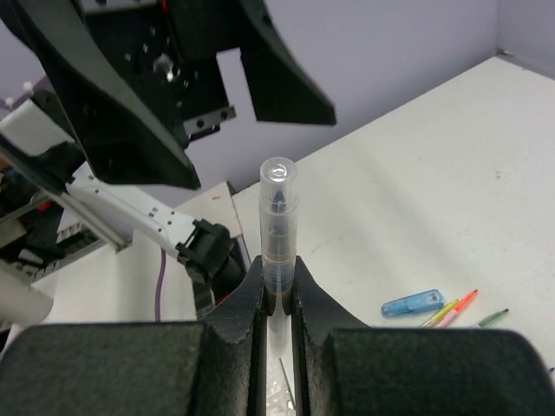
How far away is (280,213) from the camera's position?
0.078 metres

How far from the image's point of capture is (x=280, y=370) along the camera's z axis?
0.498 m

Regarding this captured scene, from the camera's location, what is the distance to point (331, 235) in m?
0.628

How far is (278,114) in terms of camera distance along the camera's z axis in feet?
0.719

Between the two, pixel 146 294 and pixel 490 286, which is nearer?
pixel 490 286

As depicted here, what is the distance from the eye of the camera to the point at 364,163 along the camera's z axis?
28.23 inches

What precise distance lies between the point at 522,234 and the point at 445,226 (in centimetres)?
10.5

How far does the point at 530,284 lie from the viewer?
0.449 m

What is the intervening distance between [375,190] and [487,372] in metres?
0.650

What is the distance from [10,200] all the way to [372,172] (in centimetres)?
137.0

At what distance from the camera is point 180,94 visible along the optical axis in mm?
223

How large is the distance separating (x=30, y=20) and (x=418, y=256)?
0.528m

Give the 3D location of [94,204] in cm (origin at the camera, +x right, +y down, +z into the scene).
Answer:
(-28.9, -1.4, 51.3)

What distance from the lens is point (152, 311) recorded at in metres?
0.664

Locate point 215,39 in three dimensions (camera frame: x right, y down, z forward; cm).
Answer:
(-4.3, -10.9, 21.1)

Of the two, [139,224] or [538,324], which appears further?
[139,224]

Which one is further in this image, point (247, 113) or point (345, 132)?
point (345, 132)
